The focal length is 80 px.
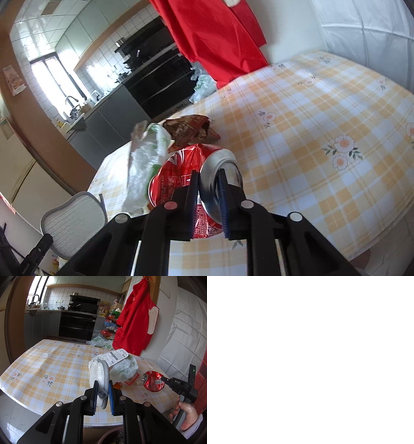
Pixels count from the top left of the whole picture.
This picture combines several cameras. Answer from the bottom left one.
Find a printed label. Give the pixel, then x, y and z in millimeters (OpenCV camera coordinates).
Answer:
[114,357], at (50, -11, 359)

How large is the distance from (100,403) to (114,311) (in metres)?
1.474

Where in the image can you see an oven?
(77,326)

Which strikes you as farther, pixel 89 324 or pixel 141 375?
pixel 89 324

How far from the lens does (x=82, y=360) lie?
1.529ft

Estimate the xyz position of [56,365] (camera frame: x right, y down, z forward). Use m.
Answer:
(-0.240, 0.027, 0.361)

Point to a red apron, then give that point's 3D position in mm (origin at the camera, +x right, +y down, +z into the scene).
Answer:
(135, 324), at (273, -310, 618)

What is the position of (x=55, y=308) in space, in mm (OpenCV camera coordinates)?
(-1504, -1652, 1837)

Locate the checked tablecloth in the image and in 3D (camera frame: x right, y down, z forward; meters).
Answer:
(50, 366), at (-0.262, 0.030, 0.340)

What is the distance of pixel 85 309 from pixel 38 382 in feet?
7.667

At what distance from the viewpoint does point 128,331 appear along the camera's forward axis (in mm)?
650

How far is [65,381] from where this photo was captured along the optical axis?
29.7 centimetres

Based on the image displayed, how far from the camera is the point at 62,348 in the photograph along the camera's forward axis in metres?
0.519

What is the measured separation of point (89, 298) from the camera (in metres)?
1.815

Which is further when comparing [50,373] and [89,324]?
[89,324]

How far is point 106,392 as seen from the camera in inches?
4.34

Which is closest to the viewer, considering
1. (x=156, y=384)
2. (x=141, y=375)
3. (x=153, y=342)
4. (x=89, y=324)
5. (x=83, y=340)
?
(x=156, y=384)

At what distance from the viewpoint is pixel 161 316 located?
1.906 feet

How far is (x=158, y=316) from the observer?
58.5 cm

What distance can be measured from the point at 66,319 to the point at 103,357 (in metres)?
1.875

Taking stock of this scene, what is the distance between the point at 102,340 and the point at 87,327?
2.708ft
